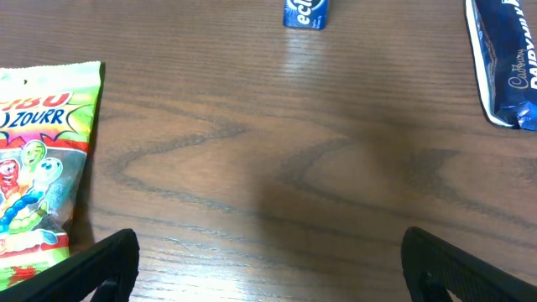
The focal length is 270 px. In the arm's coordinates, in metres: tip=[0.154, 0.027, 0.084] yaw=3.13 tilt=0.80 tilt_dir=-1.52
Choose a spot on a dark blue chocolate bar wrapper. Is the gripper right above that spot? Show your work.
Dark blue chocolate bar wrapper: pixel (498, 29)
Where the gripper would land: (274, 252)
Offset right in the image ≈ 0.179 m
Offset up in the image ≈ 0.166 m
Image right, in the arm's axes = (cos(yaw), sin(yaw)) = (cos(3.13), sin(3.13)) = (-1.000, 0.012)
Image up, in the arm's axes = (-sin(yaw), cos(yaw)) = (-0.012, -1.000)
Move = offset right × image right + offset up × image up = 0.179 × (-1.000, 0.012) + 0.166 × (-0.012, -1.000) = (-0.181, -0.164) m
New position = tip + move = (0.154, 0.027) + (-0.181, -0.164) = (-0.027, -0.137) m
Distance to move = √((-0.181)² + (-0.164)²) = 0.244 m
Lined up (within 0.02 m)? 0.244 ≥ 0.02, so no
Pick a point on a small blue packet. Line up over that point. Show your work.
Small blue packet: pixel (308, 16)
Where the gripper would land: (274, 252)
Offset right in the image ≈ 0.031 m
Offset up in the image ≈ 0.190 m
Image right, in the arm's axes = (cos(yaw), sin(yaw)) = (cos(3.13), sin(3.13)) = (-1.000, 0.012)
Image up, in the arm's axes = (-sin(yaw), cos(yaw)) = (-0.012, -1.000)
Move = offset right × image right + offset up × image up = 0.031 × (-1.000, 0.012) + 0.190 × (-0.012, -1.000) = (-0.033, -0.190) m
New position = tip + move = (0.154, 0.027) + (-0.033, -0.190) = (0.121, -0.163) m
Distance to move = √((-0.033)² + (-0.190)²) = 0.193 m
Lined up already (within 0.02 m)? 0.193 ≥ 0.02, so no
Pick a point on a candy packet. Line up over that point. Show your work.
Candy packet: pixel (49, 93)
Where the gripper would land: (274, 252)
Offset right in the image ≈ -0.196 m
Offset up in the image ≈ 0.128 m
Image right, in the arm's axes = (cos(yaw), sin(yaw)) = (cos(3.13), sin(3.13)) = (-1.000, 0.012)
Image up, in the arm's axes = (-sin(yaw), cos(yaw)) = (-0.012, -1.000)
Move = offset right × image right + offset up × image up = -0.196 × (-1.000, 0.012) + 0.128 × (-0.012, -1.000) = (0.194, -0.130) m
New position = tip + move = (0.154, 0.027) + (0.194, -0.130) = (0.348, -0.103) m
Distance to move = √(0.194² + (-0.130)²) = 0.234 m
Lined up already (within 0.02 m)? 0.234 ≥ 0.02, so no
